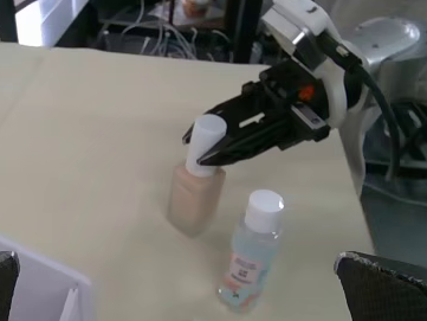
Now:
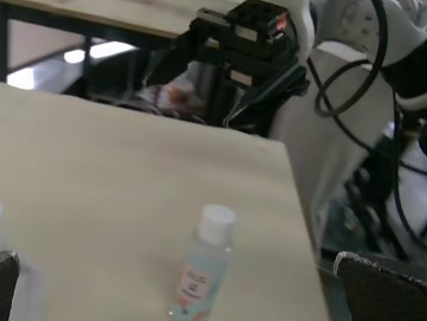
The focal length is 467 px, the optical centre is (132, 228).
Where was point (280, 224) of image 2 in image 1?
[324, 175]
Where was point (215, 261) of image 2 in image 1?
[265, 250]
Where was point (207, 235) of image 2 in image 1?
[254, 224]
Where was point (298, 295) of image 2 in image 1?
hidden
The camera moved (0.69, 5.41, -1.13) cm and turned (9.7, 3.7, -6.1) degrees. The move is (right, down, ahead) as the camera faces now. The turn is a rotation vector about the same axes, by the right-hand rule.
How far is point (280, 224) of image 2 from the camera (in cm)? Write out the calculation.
Match in image 1: (324, 175)
Lens distortion: small
Corrected for the turn = (324, 175) rotated by (-9.7, -3.7, 6.1) degrees = (290, 273)
Parallax in y = 273 - 224 = 49 px
Pixels from centre = 273 - 228 = 45 px
Depth = (focal length * move down - pixels from centre * move ahead) / parallax = (467 * 5.41 - 45 * (-1.13)) / 49 = (2526.47 - (-50.85)) / 49 = 2577.32 / 49 = 52.6 cm
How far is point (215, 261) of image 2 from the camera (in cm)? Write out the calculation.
Match in image 1: (265, 250)
Lens distortion: small
Corrected for the turn = (265, 250) rotated by (-9.7, -3.7, 6.1) degrees = (228, 342)
Parallax in y = 342 - 261 = 81 px
Pixels from centre = 342 - 228 = 114 px
Depth = (focal length * move down - pixels from centre * move ahead) / parallax = (467 * 5.41 - 114 * (-1.13)) / 81 = (2526.47 - (-128.82)) / 81 = 2655.29 / 81 = 32.8 cm
